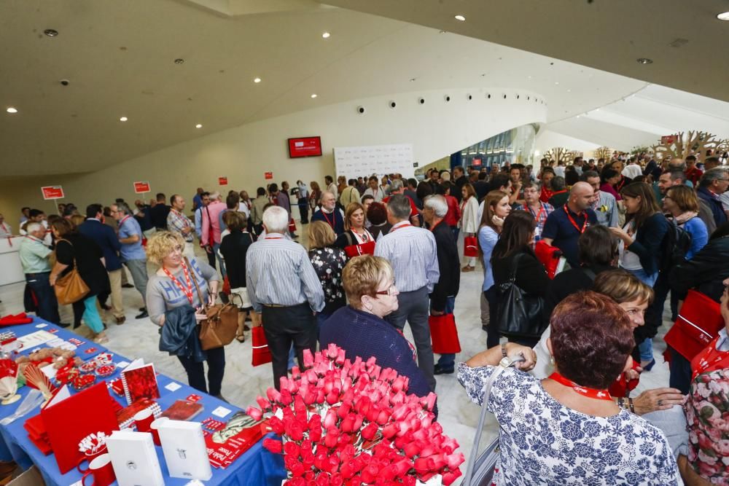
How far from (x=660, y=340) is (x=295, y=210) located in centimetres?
1019

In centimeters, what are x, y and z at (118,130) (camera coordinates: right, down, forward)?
(-665, -303, 934)

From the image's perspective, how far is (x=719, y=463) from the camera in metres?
1.01

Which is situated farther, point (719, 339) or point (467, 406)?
point (467, 406)

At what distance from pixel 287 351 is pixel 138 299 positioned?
4134 mm

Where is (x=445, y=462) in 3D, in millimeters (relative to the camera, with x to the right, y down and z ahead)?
(169, 457, 719)

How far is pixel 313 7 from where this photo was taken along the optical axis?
19.6 ft

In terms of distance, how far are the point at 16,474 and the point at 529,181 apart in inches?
237

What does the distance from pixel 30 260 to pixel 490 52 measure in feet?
40.5

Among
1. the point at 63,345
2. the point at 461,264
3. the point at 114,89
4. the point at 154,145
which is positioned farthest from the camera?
the point at 154,145

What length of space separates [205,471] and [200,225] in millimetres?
5268

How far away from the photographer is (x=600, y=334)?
913 millimetres

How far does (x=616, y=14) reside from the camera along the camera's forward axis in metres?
2.66

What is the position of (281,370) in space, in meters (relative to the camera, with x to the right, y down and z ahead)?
(-0.61, 0.93, 2.53)

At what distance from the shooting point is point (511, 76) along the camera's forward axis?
1482 cm

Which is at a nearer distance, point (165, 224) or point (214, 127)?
point (165, 224)

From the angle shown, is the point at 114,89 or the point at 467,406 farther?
the point at 114,89

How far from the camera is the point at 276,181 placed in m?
13.5

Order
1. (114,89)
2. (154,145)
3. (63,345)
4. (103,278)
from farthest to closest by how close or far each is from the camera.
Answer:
(154,145) → (114,89) → (103,278) → (63,345)

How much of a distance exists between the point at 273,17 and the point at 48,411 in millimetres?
6547

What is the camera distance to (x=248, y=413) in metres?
0.83

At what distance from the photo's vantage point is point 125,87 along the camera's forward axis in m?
7.09

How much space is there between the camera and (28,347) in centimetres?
241
